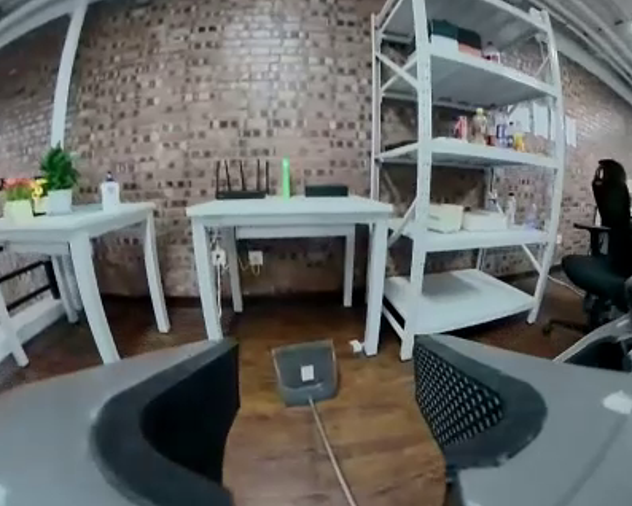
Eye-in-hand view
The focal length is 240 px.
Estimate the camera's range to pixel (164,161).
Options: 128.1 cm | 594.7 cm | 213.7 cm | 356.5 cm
128.1 cm

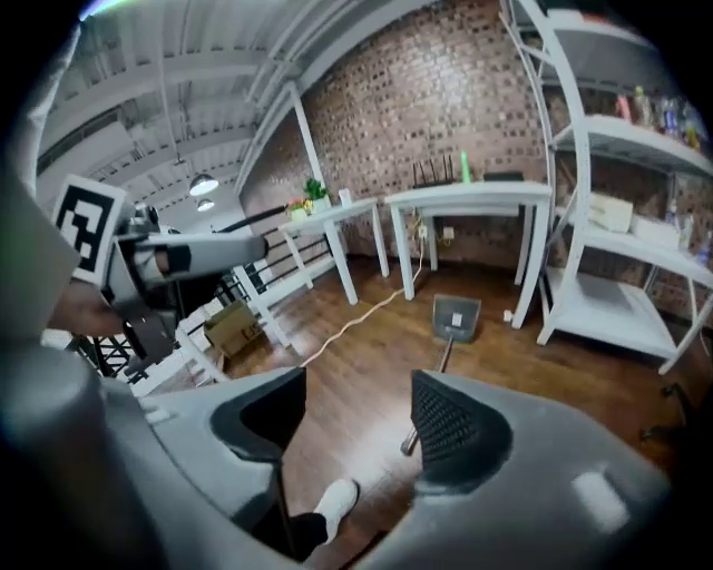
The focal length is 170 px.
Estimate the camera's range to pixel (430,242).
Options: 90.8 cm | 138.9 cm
138.9 cm

